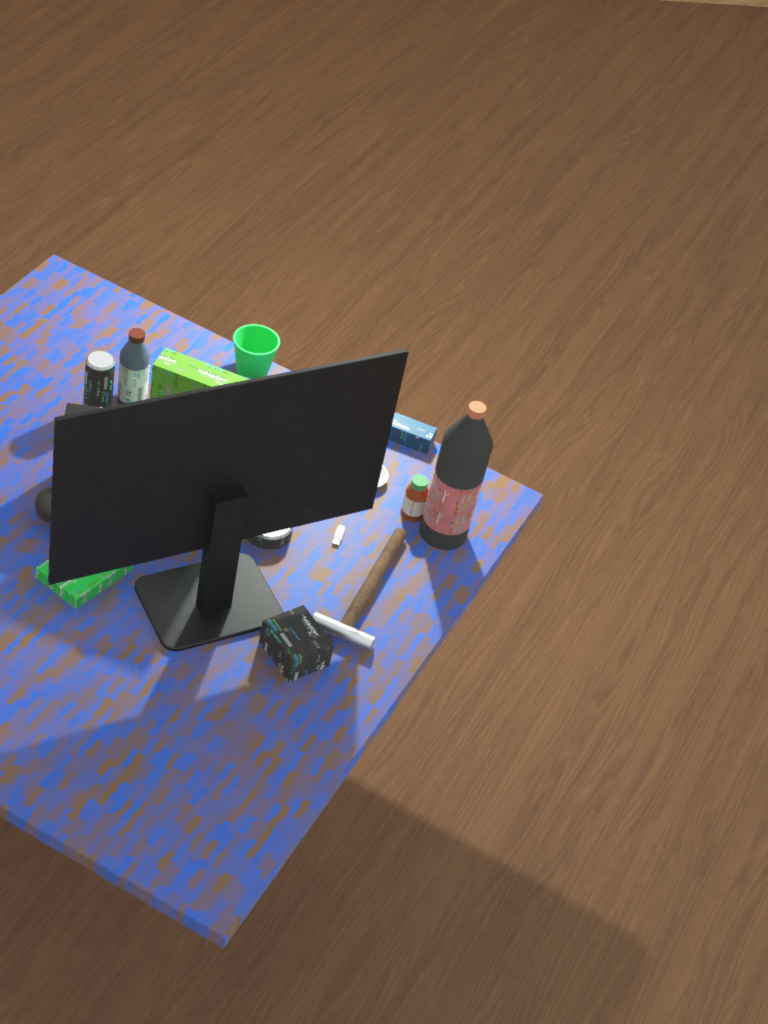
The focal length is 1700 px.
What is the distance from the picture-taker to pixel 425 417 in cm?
436.5

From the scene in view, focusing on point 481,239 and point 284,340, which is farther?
point 481,239

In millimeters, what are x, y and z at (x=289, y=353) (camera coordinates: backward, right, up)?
(-4452, -247, 414)

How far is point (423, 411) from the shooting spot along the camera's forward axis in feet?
14.369

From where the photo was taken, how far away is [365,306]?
15.233 ft

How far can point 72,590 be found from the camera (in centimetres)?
283.2

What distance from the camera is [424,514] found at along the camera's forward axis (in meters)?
3.064

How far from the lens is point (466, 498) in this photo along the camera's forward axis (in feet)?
9.803

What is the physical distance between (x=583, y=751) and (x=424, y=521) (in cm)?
87.5

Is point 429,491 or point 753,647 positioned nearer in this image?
point 429,491

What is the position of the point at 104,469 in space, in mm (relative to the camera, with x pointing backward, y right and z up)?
(-2542, -417, 63)

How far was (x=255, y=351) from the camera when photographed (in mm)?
3343

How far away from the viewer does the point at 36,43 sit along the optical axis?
208.18 inches

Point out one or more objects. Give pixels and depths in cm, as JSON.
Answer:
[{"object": "box", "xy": [296, 643], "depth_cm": 279.2}, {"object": "bottle", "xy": [457, 480], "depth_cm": 295.4}]

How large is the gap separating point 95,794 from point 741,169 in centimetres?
361.4

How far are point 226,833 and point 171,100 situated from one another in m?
3.163

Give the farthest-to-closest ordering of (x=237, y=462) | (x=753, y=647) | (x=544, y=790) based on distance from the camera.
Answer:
(x=753, y=647), (x=544, y=790), (x=237, y=462)

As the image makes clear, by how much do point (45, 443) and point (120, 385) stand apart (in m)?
0.181
